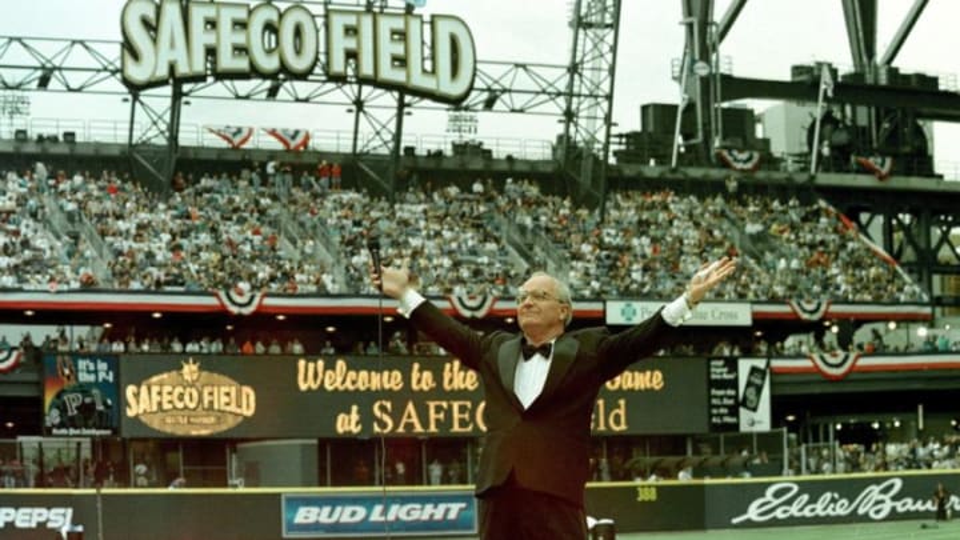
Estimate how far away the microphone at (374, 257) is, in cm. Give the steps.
Edges: (372, 236), (380, 280)
True span across the view ≈ 29.6 cm
Span in pixels = √((380 − 372)² + (280 − 236)²) = 45 px
Focal length ≈ 1810 px
Distance from the camera = focal length × true span ÷ span in pixels = 1810 × 29.6 ÷ 45 = 1190.6 cm
